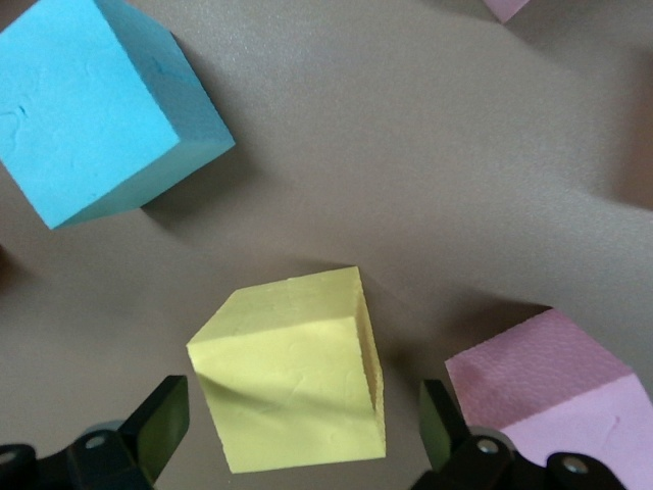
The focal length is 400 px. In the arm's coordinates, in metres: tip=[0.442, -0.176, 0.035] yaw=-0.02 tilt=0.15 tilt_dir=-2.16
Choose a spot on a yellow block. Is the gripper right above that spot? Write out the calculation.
Yellow block: pixel (284, 357)
Going straight down, the gripper lands at: (304, 398)
Offset right in the picture ≈ -0.004 m
Offset up in the picture ≈ 0.028 m
Picture right, in the arm's axes = (cos(yaw), sin(yaw)) = (cos(-0.02), sin(-0.02)) = (1.000, -0.020)
Picture up, in the arm's axes = (-sin(yaw), cos(yaw)) = (0.020, 1.000)
Move = offset right × picture right + offset up × picture up = -0.004 × (1.000, -0.020) + 0.028 × (0.020, 1.000) = (-0.003, 0.028) m
New position = tip + move = (0.442, -0.176) + (-0.003, 0.028) = (0.439, -0.148) m
Distance to move = √((-0.003)² + 0.028²) = 0.028 m
Lined up (within 0.02 m)? 0.028 ≥ 0.02, so no
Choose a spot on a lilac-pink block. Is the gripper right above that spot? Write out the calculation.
Lilac-pink block: pixel (541, 383)
Going straight down, the gripper lands at: (304, 398)
Offset right in the picture ≈ 0.094 m
Offset up in the picture ≈ 0.011 m
Picture right, in the arm's axes = (cos(yaw), sin(yaw)) = (cos(-0.02), sin(-0.02)) = (1.000, -0.020)
Picture up, in the arm's axes = (-sin(yaw), cos(yaw)) = (0.020, 1.000)
Move = offset right × picture right + offset up × picture up = 0.094 × (1.000, -0.020) + 0.011 × (0.020, 1.000) = (0.094, 0.009) m
New position = tip + move = (0.442, -0.176) + (0.094, 0.009) = (0.536, -0.167) m
Distance to move = √(0.094² + 0.009²) = 0.094 m
Lined up (within 0.02 m)? 0.094 ≥ 0.02, so no
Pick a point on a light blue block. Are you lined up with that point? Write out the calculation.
Light blue block: pixel (109, 117)
Going straight down, the gripper lands at: (304, 398)
Offset right in the picture ≈ -0.058 m
Offset up in the picture ≈ 0.112 m
Picture right, in the arm's axes = (cos(yaw), sin(yaw)) = (cos(-0.02), sin(-0.02)) = (1.000, -0.020)
Picture up, in the arm's axes = (-sin(yaw), cos(yaw)) = (0.020, 1.000)
Move = offset right × picture right + offset up × picture up = -0.058 × (1.000, -0.020) + 0.112 × (0.020, 1.000) = (-0.056, 0.113) m
New position = tip + move = (0.442, -0.176) + (-0.056, 0.113) = (0.386, -0.063) m
Distance to move = √((-0.056)² + 0.113²) = 0.126 m
Lined up (within 0.02 m)? 0.126 ≥ 0.02, so no
